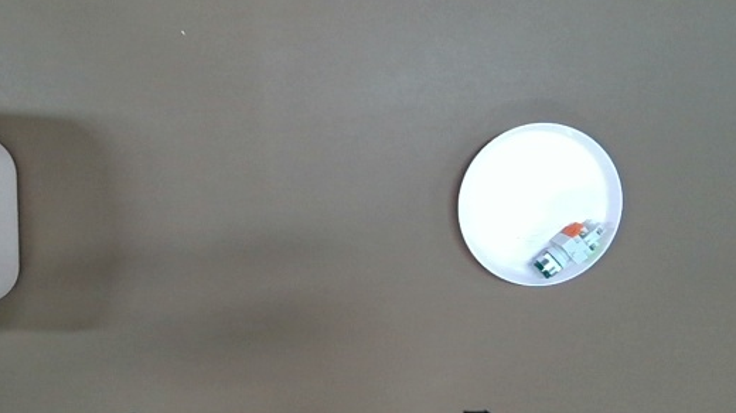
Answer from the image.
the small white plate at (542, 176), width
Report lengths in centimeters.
Looks like 18.3 cm.
